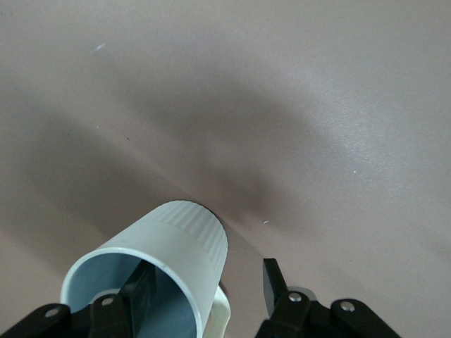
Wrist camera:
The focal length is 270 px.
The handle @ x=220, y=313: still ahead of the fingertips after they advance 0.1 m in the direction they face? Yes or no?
No
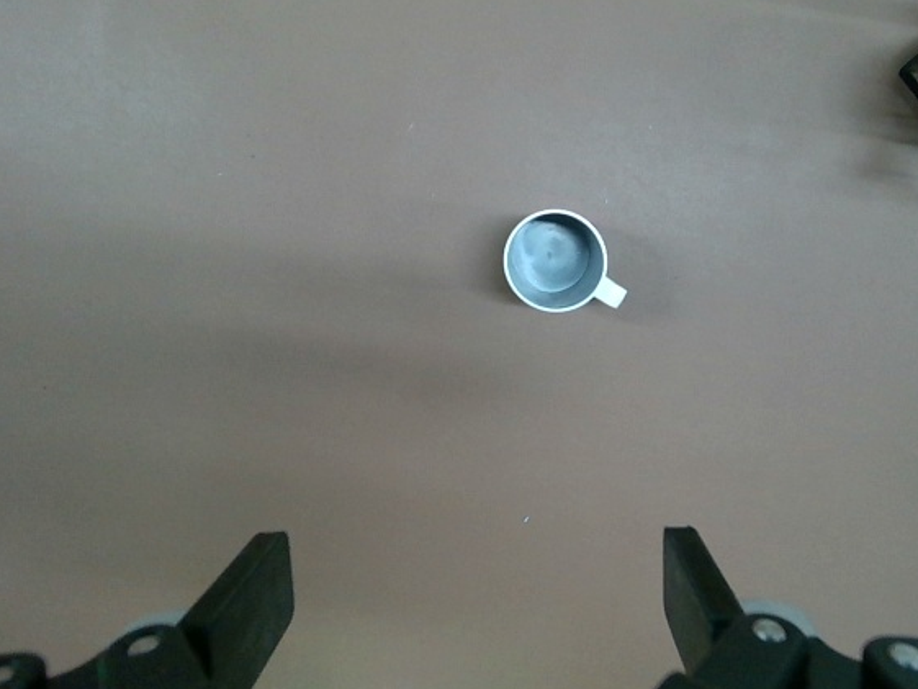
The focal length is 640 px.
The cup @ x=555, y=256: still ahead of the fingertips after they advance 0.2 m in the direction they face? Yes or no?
Yes
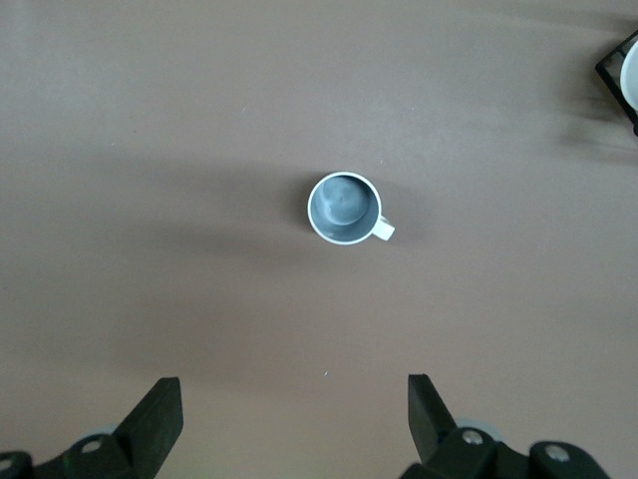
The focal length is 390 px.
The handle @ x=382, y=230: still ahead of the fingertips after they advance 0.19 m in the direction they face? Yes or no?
Yes
